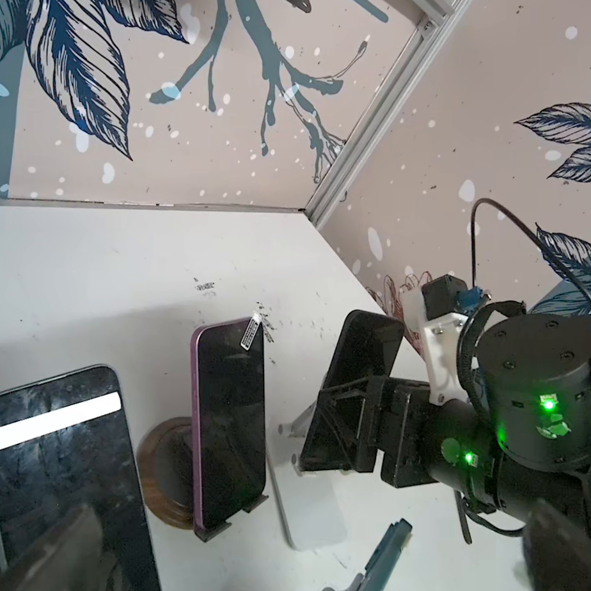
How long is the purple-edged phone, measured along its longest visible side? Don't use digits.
Fifteen centimetres.

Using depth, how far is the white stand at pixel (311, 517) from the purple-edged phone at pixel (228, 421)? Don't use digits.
Fifteen centimetres.

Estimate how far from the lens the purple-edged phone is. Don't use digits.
Thirty-four centimetres.

